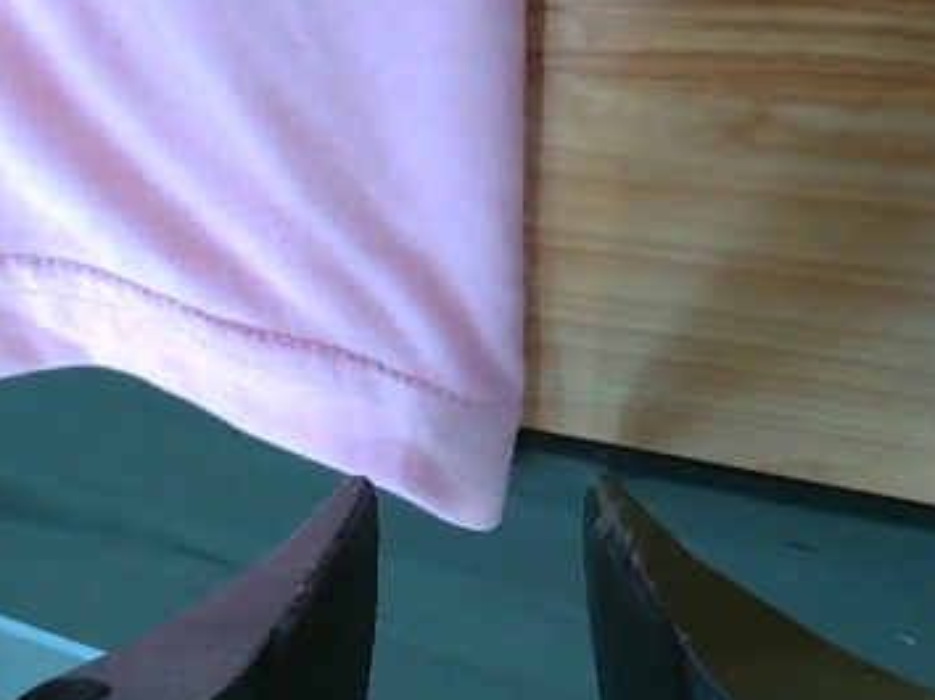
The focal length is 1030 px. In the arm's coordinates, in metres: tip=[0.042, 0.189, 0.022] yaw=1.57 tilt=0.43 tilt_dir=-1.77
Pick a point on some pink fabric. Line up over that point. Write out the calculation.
Pink fabric: pixel (88, 51)
Spot straight below the gripper: (495, 482)
Offset right in the picture ≈ -0.064 m
Offset up in the picture ≈ 0.052 m
Picture right, in the arm's axes = (cos(yaw), sin(yaw)) = (cos(1.57), sin(1.57)) = (0.001, 1.000)
Picture up, in the arm's axes = (-sin(yaw), cos(yaw)) = (-1.000, 0.001)
Move = offset right × picture right + offset up × picture up = -0.064 × (0.001, 1.000) + 0.052 × (-1.000, 0.001) = (-0.052, -0.064) m
Goal = tip + move = (0.042, 0.189) + (-0.052, -0.064) = (-0.010, 0.125) m
Length of the move = √((-0.052)² + (-0.064)²) = 0.082 m
Already lined up (within 0.02 m)? 0.082 ≥ 0.02, so no
